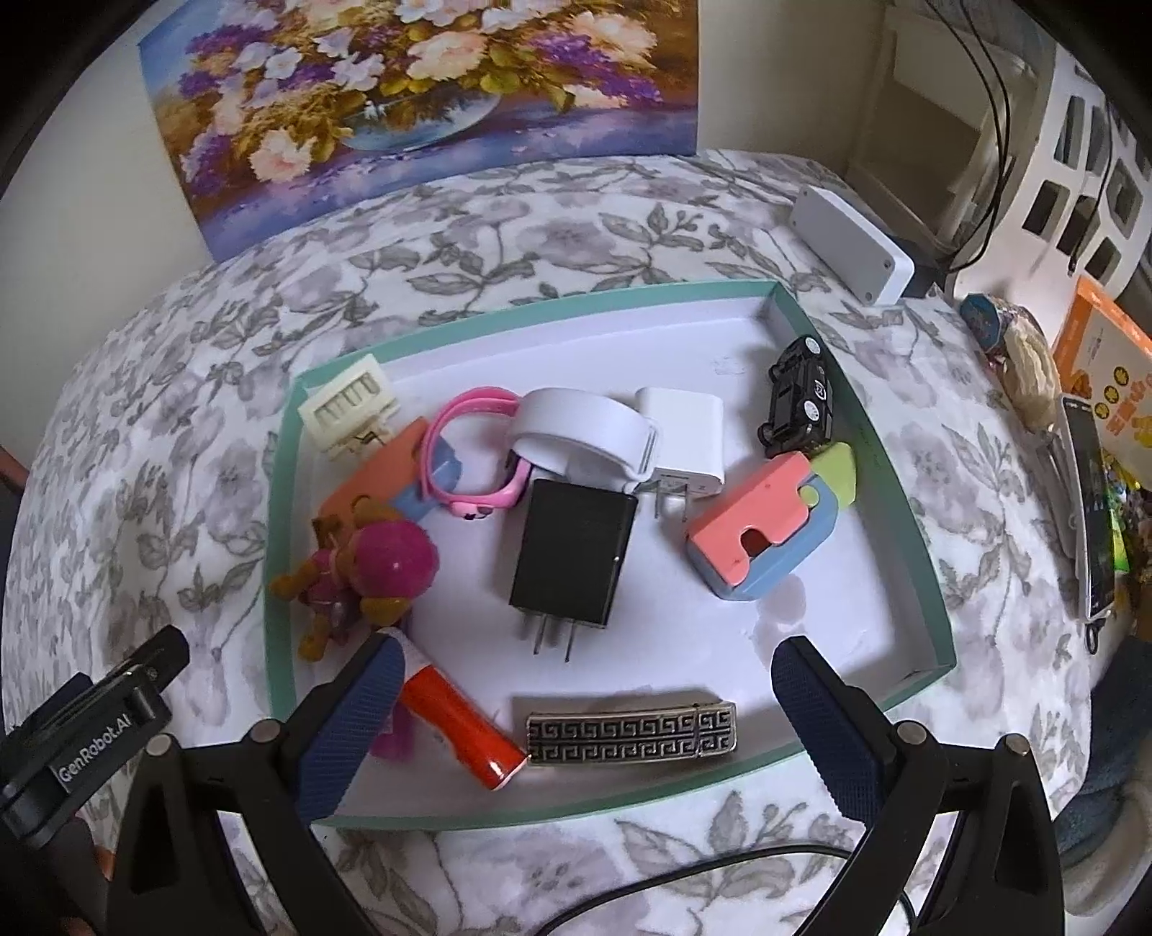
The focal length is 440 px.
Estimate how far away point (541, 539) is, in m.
0.163
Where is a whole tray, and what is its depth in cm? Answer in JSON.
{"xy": [281, 548], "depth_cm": 17.7}
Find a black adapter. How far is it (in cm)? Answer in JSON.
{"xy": [573, 551], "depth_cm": 16.1}
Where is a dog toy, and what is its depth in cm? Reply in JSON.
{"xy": [382, 569], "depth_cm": 15.0}
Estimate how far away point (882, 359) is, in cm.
23.5
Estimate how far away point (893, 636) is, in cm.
16.7
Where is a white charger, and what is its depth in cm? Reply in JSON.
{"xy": [681, 440], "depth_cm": 17.9}
